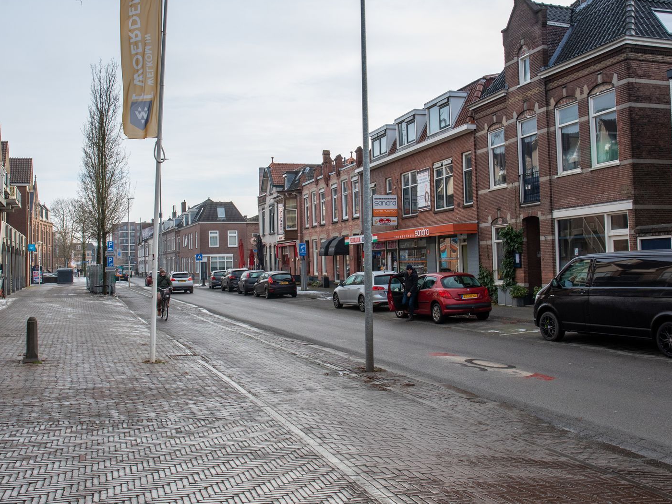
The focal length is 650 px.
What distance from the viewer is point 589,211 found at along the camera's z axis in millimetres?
20032

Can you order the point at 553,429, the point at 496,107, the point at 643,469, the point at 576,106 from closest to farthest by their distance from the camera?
the point at 643,469
the point at 553,429
the point at 576,106
the point at 496,107

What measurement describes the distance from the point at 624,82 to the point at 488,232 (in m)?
8.28

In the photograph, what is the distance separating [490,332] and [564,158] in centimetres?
793

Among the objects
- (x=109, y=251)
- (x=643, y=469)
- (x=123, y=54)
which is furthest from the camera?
(x=109, y=251)

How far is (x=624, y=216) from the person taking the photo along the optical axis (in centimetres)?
1905

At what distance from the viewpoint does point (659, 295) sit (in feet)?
38.2

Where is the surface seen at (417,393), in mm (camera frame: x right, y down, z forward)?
(1102, 1906, 8821)

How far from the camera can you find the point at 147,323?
20341 mm

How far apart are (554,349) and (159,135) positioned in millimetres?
8565

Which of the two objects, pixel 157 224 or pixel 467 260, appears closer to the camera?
pixel 157 224

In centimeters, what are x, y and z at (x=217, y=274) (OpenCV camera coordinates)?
(-923, 178, 5076)

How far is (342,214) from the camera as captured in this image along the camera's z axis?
41159 millimetres

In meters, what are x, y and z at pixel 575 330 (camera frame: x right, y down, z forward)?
(4.97, 1.64, 13.69)

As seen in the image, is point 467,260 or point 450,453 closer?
point 450,453

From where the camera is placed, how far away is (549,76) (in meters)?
21.6

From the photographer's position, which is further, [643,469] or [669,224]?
[669,224]

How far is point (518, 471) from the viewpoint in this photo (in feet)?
17.8

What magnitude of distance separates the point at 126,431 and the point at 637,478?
15.6 feet

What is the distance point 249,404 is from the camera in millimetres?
7951

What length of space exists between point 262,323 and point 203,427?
13.0 meters

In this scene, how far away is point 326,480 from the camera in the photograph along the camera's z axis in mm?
5044

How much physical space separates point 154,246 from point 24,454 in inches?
230
